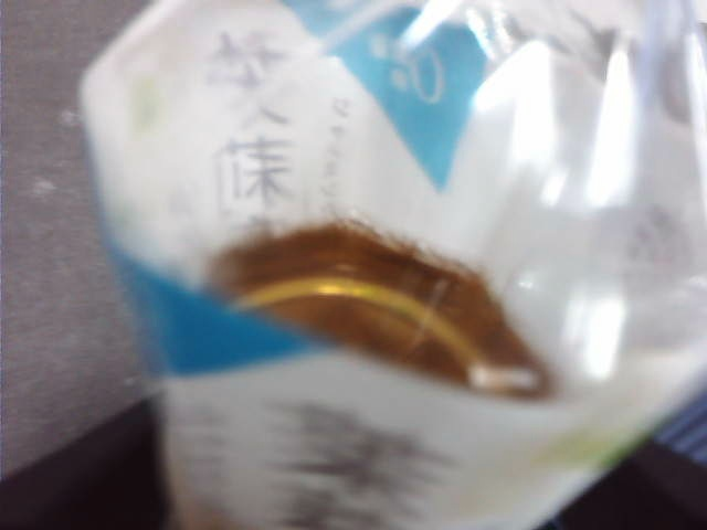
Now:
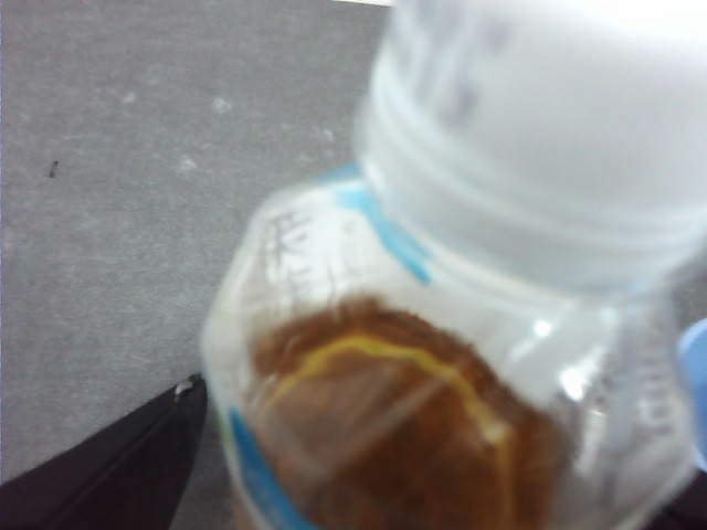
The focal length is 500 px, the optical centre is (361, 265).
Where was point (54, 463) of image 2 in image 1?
on the gripper
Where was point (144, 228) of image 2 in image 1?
[2, 266]
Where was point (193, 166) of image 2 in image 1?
[51, 187]
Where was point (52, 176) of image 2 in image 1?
out of view
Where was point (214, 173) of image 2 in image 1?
[79, 192]
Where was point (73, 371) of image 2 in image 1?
out of view
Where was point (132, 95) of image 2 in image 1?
out of view
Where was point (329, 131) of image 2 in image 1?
hidden
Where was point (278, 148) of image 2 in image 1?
hidden
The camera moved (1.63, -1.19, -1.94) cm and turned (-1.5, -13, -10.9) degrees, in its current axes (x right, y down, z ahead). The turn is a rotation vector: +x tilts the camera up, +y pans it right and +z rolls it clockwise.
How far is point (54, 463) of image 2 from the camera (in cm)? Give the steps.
In image 1: it moves with the camera, so can't triangulate
Estimated depth ≈ 8.4 cm
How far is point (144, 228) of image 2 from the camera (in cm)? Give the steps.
In image 1: (2, 266)
Lens distortion: small
With the camera's turn undone = (2, 266) rotated by (1.5, 13, 10.9) degrees = (158, 204)
Parallax in y = 204 − 228 = -24 px
Pixels from centre = 204 − 265 = -61 px
Depth = (focal length × move down − pixels from centre × move ahead) ÷ parallax = (500 × (-1.19) − (-61) × (-1.94)) ÷ (-24) = (-595 − 118.34) ÷ (-24) = -713.34 ÷ (-24) = 29.7 cm
